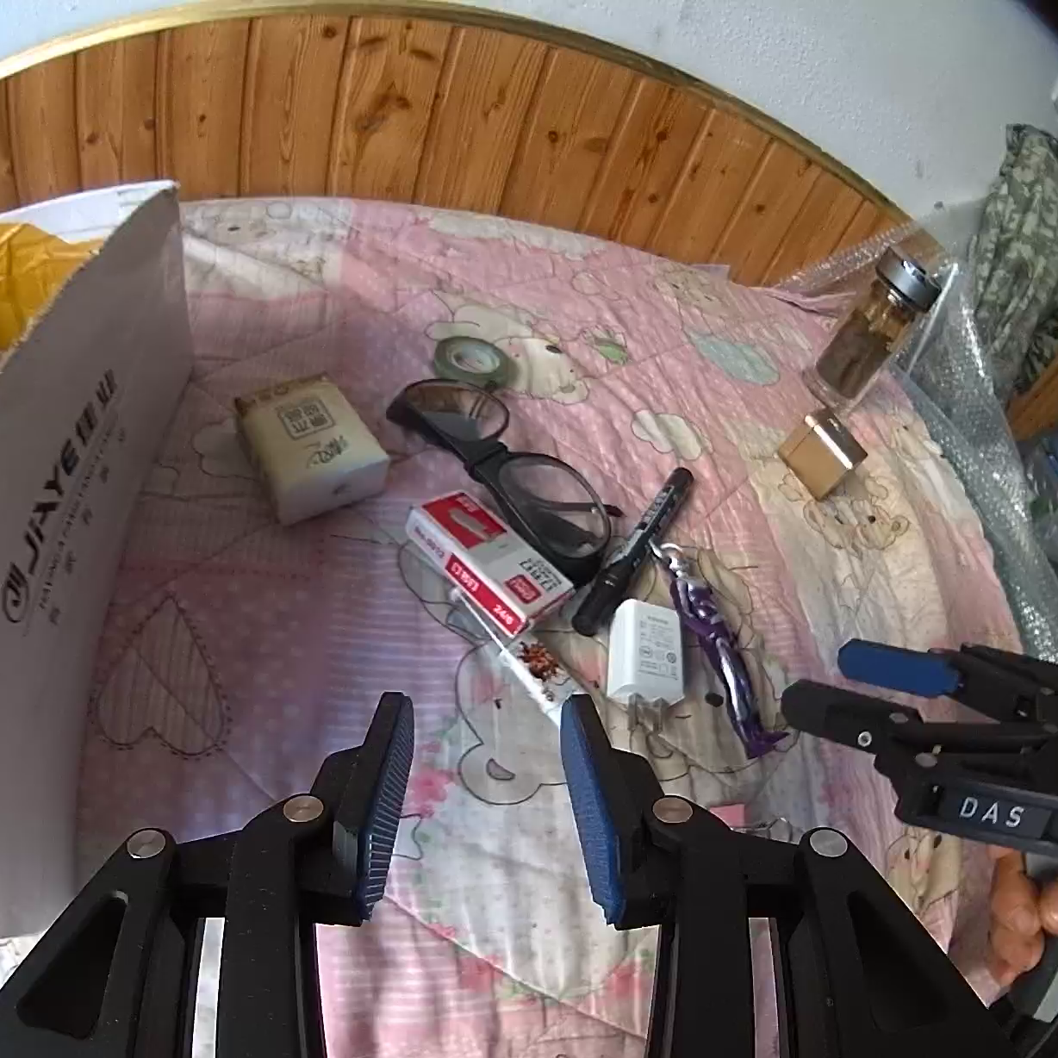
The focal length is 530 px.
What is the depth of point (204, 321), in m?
0.292
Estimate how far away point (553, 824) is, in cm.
18.9
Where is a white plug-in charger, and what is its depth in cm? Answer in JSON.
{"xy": [644, 636], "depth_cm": 22.2}
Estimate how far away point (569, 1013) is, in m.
0.148
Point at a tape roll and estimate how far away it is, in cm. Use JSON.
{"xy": [477, 364], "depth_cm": 31.7}
